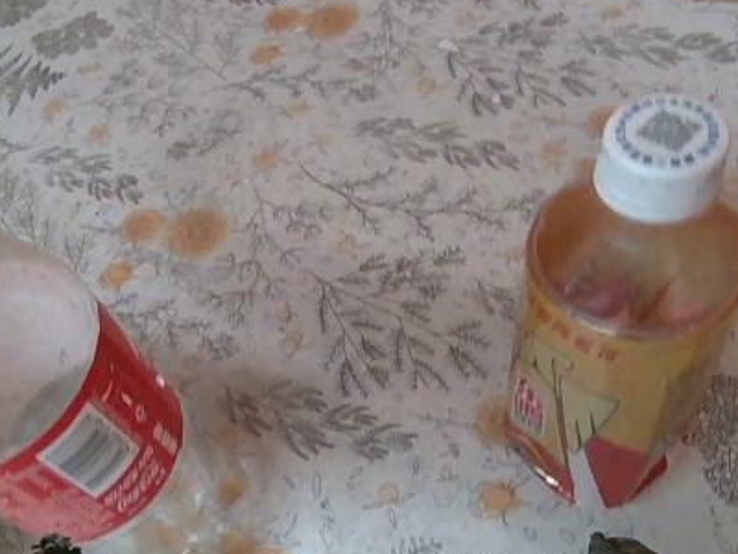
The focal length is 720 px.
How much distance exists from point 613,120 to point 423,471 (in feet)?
0.639

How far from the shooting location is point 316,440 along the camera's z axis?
0.348m

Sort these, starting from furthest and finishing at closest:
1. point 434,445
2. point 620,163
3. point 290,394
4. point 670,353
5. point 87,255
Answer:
point 87,255
point 290,394
point 434,445
point 670,353
point 620,163

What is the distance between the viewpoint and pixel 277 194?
448mm

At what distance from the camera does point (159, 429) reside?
8.80 inches

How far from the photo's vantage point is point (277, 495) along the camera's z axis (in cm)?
33.4

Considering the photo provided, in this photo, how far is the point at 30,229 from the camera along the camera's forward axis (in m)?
0.466

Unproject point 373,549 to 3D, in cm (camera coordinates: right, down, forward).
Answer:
(0.2, 12.2, 31.3)

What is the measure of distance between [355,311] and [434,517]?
0.120 metres

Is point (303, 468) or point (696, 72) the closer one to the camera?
point (303, 468)

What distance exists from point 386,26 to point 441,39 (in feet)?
0.145

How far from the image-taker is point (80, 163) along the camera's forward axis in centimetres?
49.6

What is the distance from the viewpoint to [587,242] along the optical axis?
0.209 m

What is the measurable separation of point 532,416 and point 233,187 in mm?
258

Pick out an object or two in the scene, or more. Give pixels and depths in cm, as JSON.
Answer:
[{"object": "white cap", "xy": [663, 156], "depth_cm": 18.0}, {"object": "red label", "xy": [146, 410], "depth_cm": 21.6}, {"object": "tan-orange label", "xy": [630, 348], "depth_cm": 20.8}]

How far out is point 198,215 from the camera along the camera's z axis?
0.449 meters

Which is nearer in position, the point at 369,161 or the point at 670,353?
the point at 670,353

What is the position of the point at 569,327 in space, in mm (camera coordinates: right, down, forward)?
(59, 15, 216)
